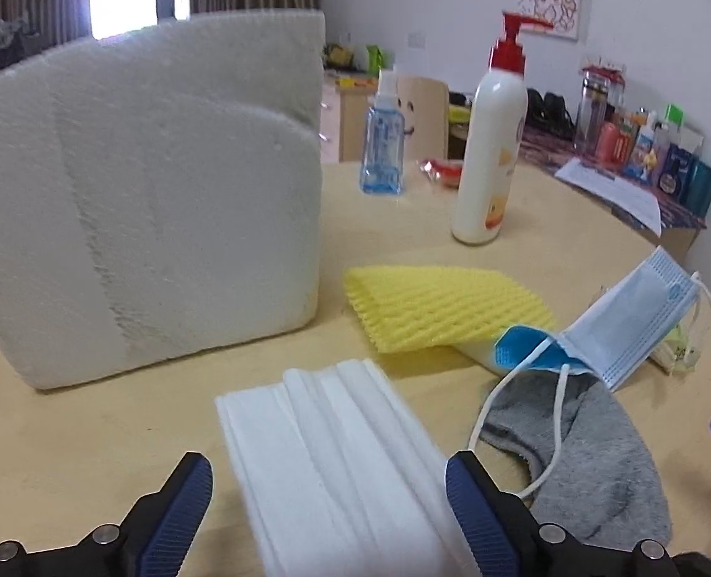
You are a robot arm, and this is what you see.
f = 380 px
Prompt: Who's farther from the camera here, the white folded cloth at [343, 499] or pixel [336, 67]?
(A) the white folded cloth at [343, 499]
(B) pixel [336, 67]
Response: B

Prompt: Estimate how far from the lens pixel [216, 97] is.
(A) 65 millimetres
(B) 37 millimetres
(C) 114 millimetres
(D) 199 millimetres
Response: C

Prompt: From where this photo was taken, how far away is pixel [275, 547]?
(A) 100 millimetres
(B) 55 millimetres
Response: A

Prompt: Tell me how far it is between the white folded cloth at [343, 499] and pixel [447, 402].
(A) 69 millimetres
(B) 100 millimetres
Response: A

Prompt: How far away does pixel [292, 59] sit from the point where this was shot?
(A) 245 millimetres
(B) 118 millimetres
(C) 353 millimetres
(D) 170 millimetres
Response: B

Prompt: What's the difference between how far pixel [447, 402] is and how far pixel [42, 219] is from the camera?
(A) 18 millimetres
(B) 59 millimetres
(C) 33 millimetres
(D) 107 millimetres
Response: B

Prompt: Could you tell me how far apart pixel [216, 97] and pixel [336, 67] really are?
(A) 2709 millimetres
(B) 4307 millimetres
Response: A

